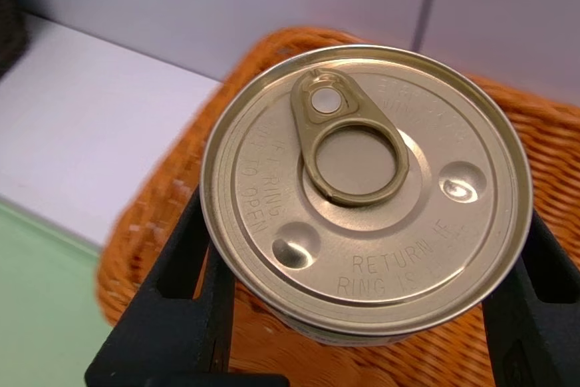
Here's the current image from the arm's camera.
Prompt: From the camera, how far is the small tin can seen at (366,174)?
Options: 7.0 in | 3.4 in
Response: 3.4 in

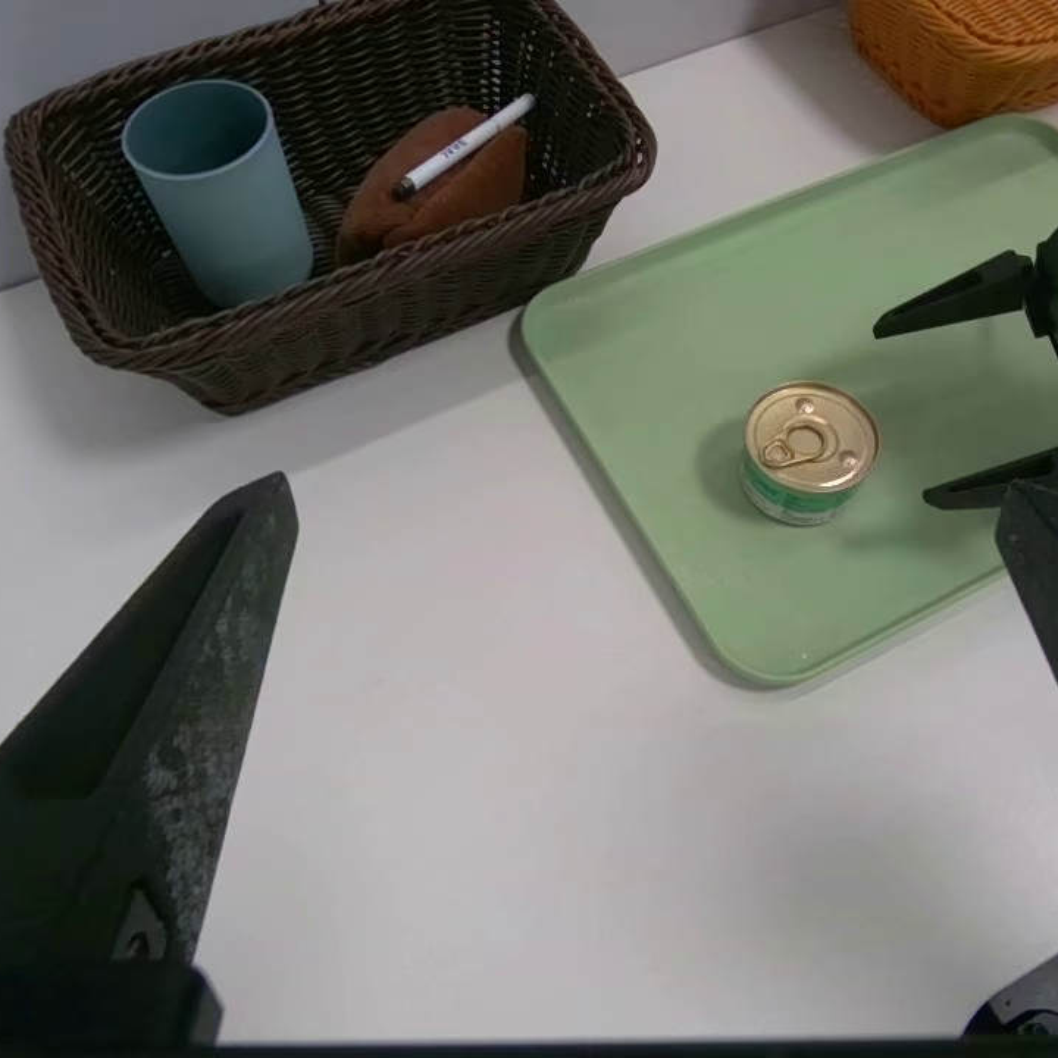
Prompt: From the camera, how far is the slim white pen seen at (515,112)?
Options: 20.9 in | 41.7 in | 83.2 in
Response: 20.9 in

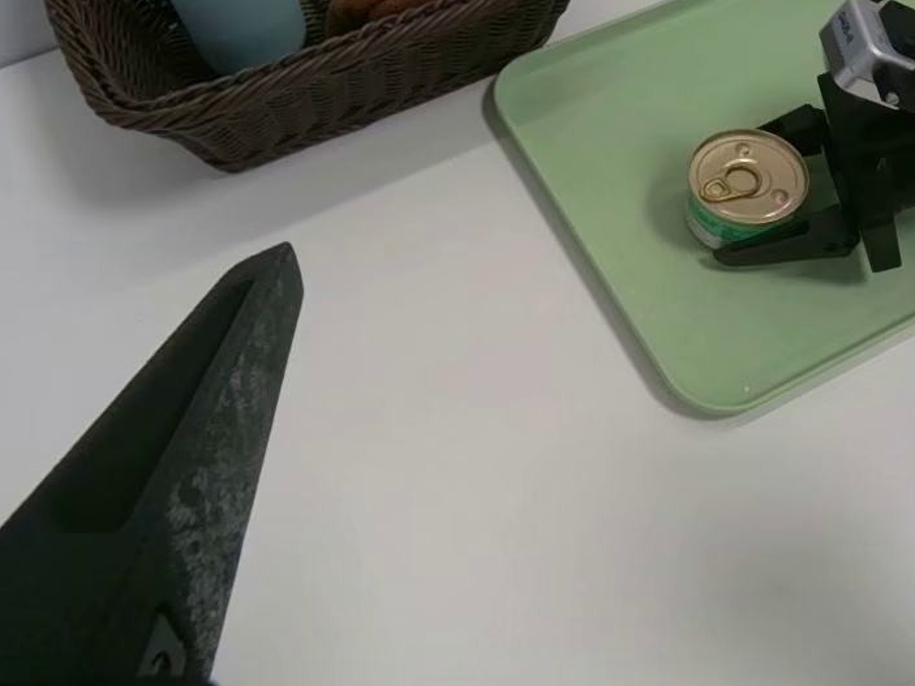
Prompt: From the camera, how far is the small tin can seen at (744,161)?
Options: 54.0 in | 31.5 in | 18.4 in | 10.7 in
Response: 18.4 in

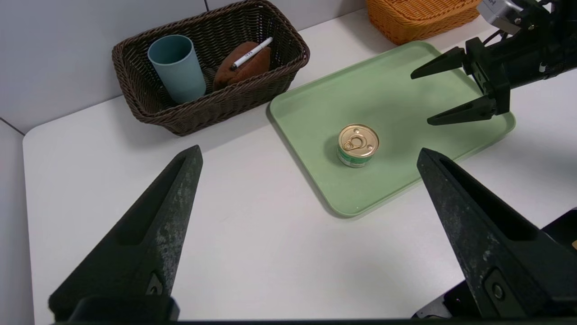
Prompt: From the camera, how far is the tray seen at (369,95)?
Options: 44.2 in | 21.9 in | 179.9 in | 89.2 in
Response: 21.9 in

